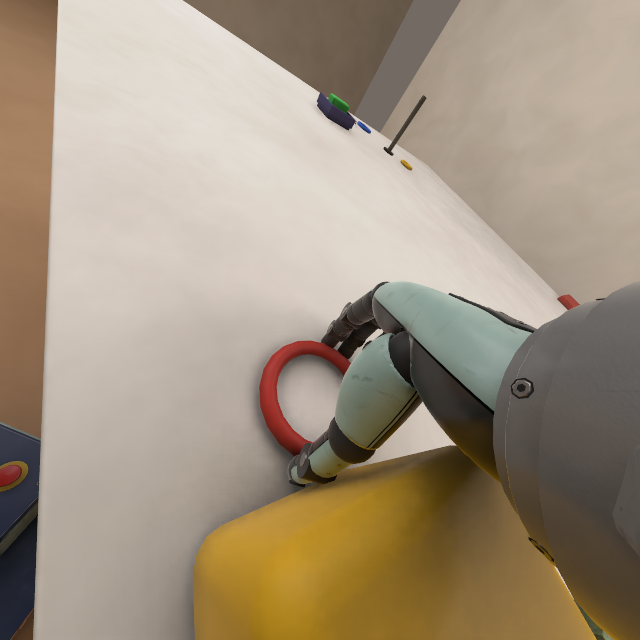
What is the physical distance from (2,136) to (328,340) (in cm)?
180.4

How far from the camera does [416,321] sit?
8.4 centimetres

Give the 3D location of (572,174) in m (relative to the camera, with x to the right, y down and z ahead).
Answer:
(1.727, -0.995, 1.631)

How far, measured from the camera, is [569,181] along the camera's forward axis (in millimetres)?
1645

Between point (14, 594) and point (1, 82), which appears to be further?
point (1, 82)

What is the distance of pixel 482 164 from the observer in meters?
2.016

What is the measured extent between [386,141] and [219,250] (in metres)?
1.511

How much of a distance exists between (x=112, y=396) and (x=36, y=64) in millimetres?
2540

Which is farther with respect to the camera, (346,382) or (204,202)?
(204,202)

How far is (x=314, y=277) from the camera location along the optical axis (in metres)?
0.270

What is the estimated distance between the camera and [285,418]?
0.163 meters

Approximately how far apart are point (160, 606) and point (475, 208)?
2675mm

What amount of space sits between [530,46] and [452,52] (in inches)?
25.44

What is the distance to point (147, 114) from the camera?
28.8cm

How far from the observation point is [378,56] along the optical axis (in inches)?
144.47

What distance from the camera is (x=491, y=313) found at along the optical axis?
75 mm

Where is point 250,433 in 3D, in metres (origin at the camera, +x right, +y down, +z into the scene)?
(-0.043, 0.070, 0.146)

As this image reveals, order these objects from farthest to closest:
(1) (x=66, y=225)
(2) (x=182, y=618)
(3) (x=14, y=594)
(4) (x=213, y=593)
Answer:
1. (3) (x=14, y=594)
2. (1) (x=66, y=225)
3. (2) (x=182, y=618)
4. (4) (x=213, y=593)

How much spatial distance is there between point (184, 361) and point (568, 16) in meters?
3.041

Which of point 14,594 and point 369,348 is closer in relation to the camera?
point 369,348

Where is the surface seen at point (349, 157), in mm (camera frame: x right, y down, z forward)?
(84, -462, 678)

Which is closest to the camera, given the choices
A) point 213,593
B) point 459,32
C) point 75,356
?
point 213,593

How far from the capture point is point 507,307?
0.616 metres
